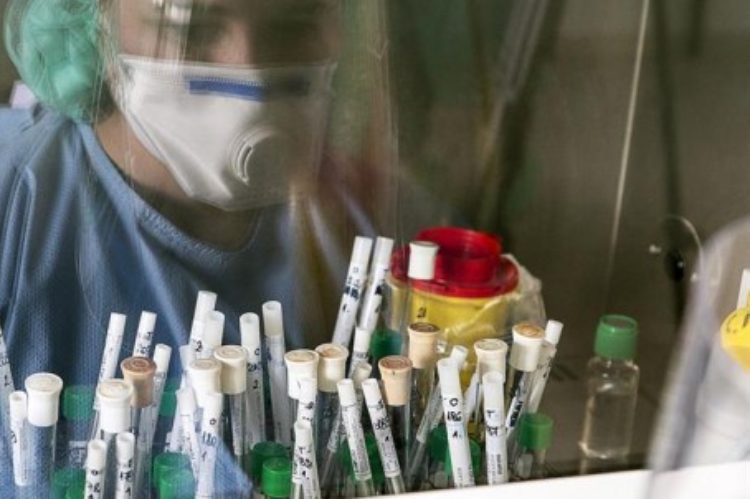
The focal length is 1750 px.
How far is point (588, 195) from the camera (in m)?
1.290
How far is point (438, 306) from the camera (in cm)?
110.4
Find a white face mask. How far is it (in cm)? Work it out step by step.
Position in the image: (228, 126)
Endpoints: (119, 104), (321, 144)
Apparent size = sqrt((321 - 119)^2 + (144 - 104)^2) = 206 px
True size ≈ 11.9 cm
Depth = focal length * true size / apparent size = 1750 * 11.9 / 206 = 101.1 cm
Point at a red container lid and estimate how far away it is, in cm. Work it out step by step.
Position in the image: (466, 265)
Endpoints: (393, 261), (517, 276)
Apparent size = sqrt((517 - 393)^2 + (276 - 261)^2) = 125 px
True size ≈ 8.1 cm
Depth = focal length * true size / apparent size = 1750 * 8.1 / 125 = 113.4 cm
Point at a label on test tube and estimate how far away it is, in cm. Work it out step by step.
Position in the image: (253, 379)
Endpoints: (250, 313), (256, 443)
Apparent size = sqrt((256 - 250)^2 + (443 - 313)^2) = 130 px
True size ≈ 7.8 cm
Depth = focal length * true size / apparent size = 1750 * 7.8 / 130 = 105.0 cm
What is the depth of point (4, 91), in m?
1.100
